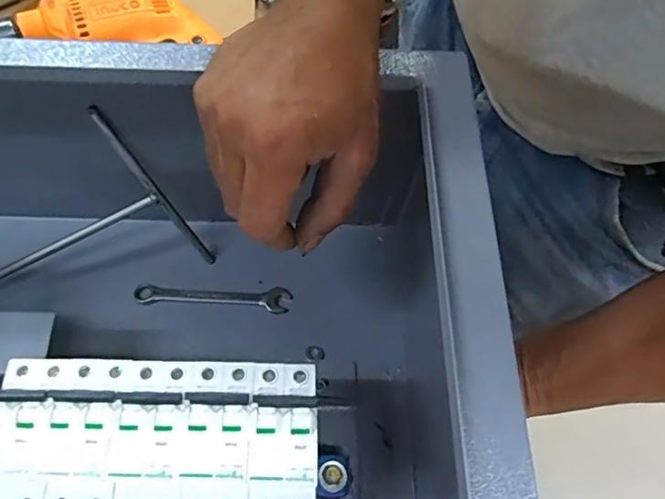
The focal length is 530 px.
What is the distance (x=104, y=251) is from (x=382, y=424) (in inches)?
11.70

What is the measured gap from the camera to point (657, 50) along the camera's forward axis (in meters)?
0.24

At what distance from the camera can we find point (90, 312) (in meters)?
0.46

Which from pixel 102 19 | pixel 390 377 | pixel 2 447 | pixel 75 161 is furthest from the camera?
pixel 102 19

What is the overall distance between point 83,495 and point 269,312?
9.07 inches

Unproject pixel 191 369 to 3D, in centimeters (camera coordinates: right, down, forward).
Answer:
(-8.3, 7.0, 30.6)

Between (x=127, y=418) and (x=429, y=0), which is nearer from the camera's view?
(x=127, y=418)

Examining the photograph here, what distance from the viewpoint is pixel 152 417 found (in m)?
0.28

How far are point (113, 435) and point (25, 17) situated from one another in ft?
1.61

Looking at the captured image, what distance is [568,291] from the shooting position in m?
0.48

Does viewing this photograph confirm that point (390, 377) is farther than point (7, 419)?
Yes

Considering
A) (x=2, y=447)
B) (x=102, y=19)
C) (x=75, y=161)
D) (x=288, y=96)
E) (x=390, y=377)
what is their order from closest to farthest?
1. (x=288, y=96)
2. (x=2, y=447)
3. (x=75, y=161)
4. (x=390, y=377)
5. (x=102, y=19)

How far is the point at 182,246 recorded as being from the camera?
0.50 metres

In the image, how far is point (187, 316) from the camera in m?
0.47

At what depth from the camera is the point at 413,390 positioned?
45.8 centimetres

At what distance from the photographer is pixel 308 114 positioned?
234 millimetres

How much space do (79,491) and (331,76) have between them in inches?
9.83

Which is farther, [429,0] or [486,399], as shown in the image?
[429,0]

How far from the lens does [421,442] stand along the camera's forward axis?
44.2cm

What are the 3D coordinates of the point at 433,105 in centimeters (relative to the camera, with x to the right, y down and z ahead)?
(5.6, -8.1, 30.1)

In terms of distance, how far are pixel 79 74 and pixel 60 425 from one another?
0.623ft

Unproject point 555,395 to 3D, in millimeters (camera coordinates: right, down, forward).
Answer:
(179, 117, 436)

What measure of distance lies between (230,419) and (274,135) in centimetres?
15.0
